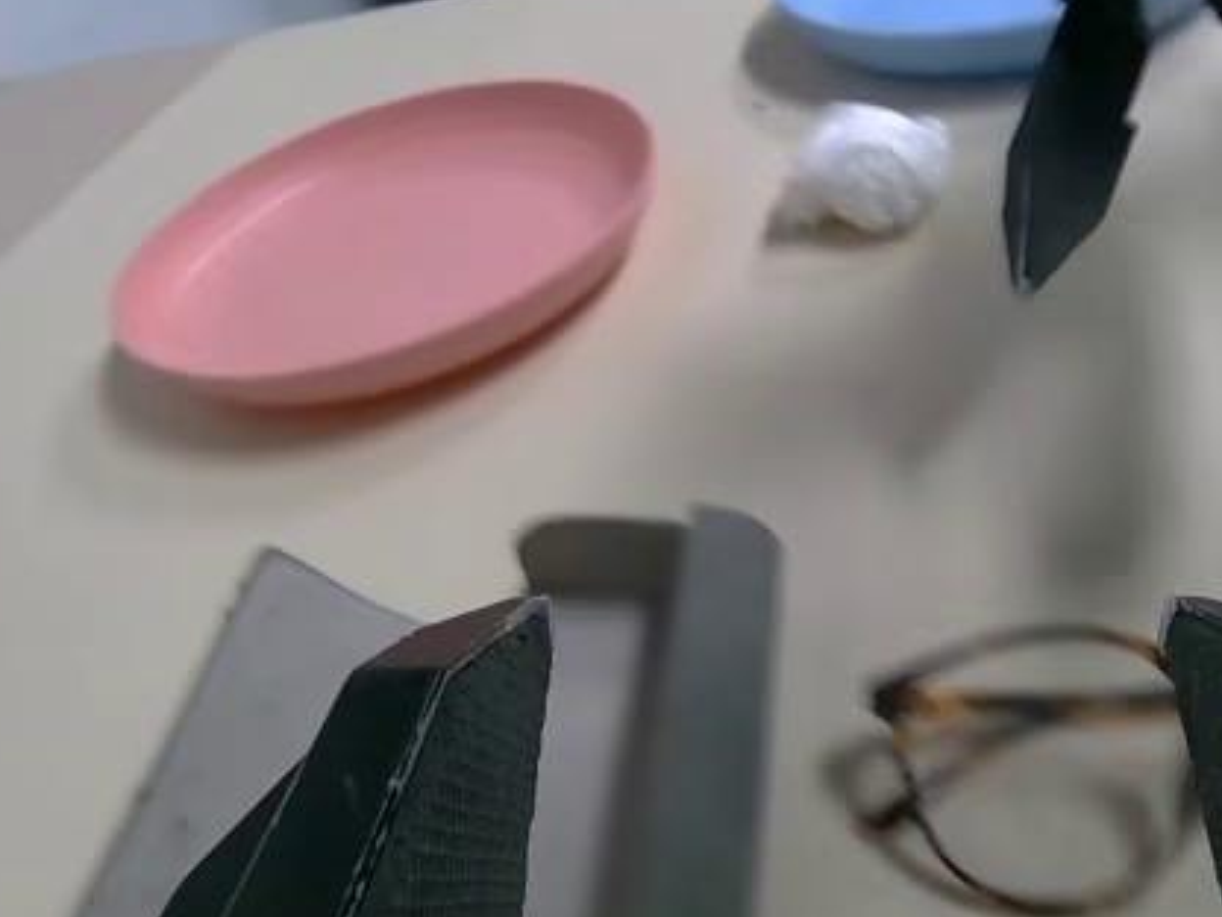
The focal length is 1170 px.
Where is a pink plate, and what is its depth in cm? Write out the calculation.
Pixel: (409, 236)
Opposite edges: (116, 337), (651, 159)
Span in pixels = √((651 - 116)² + (337 - 159)²) = 564 px
Physical span ≈ 19.2 cm
Distance from the camera = focal length × physical span / span in pixels = 1170 × 19.2 / 564 = 39.8 cm
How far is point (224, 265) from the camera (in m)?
0.44
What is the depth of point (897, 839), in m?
0.22
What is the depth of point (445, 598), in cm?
29.2
